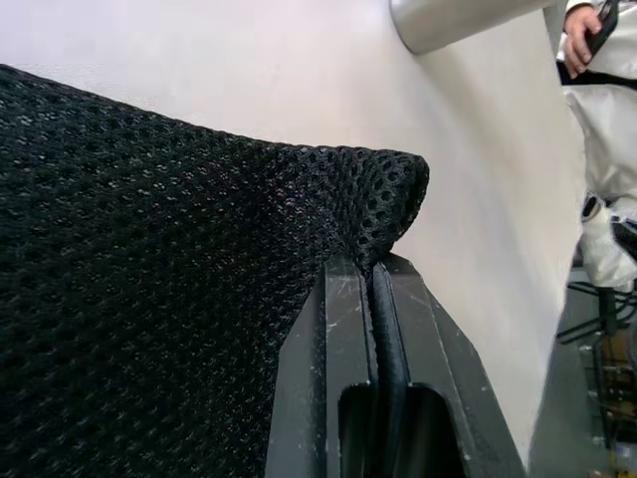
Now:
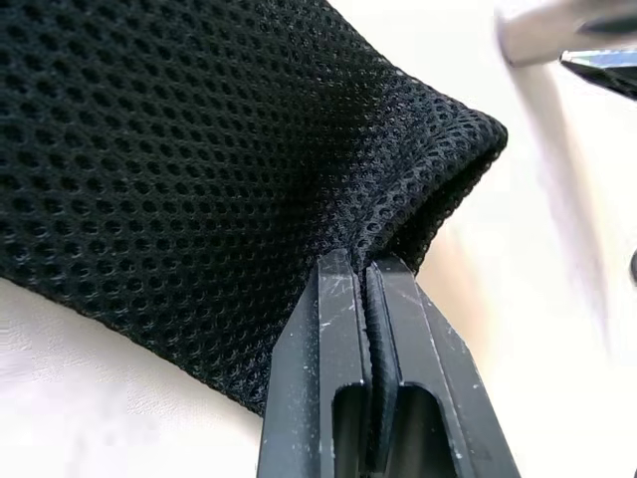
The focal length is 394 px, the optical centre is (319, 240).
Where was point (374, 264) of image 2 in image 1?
on the gripper
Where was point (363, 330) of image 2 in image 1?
on the gripper
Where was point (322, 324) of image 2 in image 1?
moved
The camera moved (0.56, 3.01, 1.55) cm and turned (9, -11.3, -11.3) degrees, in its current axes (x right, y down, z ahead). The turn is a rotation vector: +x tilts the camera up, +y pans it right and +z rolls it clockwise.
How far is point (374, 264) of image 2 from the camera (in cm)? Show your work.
Match in image 1: it moves with the camera, so can't triangulate
Estimated depth ~ 8.2 cm
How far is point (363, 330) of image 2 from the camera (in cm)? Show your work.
Match in image 1: it moves with the camera, so can't triangulate
Estimated depth ~ 6.6 cm
